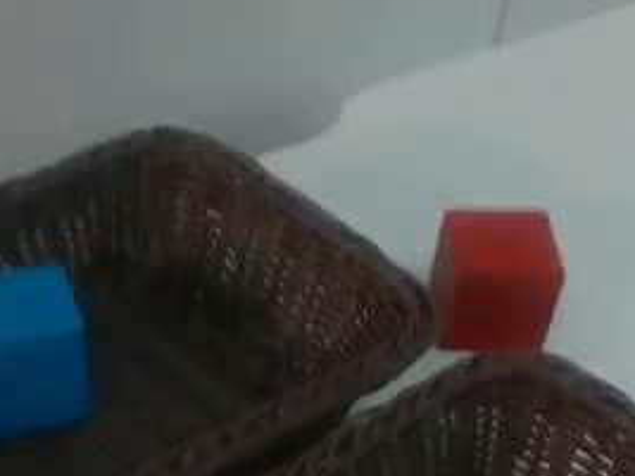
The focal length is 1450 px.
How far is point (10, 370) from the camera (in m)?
0.585
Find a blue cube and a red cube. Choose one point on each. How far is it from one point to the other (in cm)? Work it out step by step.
Blue cube: at (20, 329), depth: about 58.3 cm
Red cube: at (495, 274), depth: about 65.6 cm
Gap in the image plane: about 20.9 cm
Depth gap = 65.6 - 58.3 = 7.3 cm
Distance = sqrt(gap in the image plane^2 + depth gap^2) = sqrt(20.9^2 + 7.3^2) = 22.1 cm
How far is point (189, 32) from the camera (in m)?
0.753
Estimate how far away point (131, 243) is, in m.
0.696
